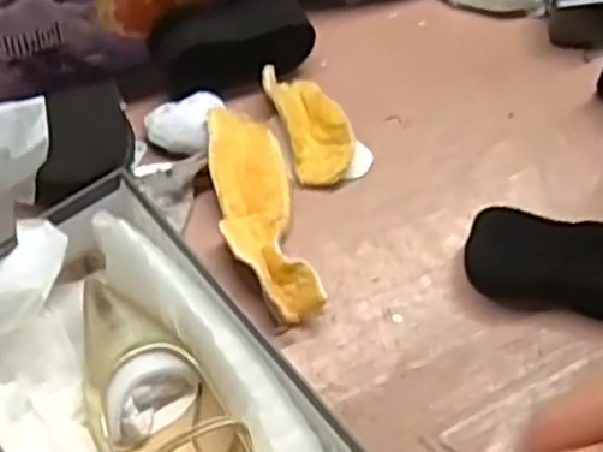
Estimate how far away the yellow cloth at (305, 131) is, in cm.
66.3
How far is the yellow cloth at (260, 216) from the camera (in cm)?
61.7
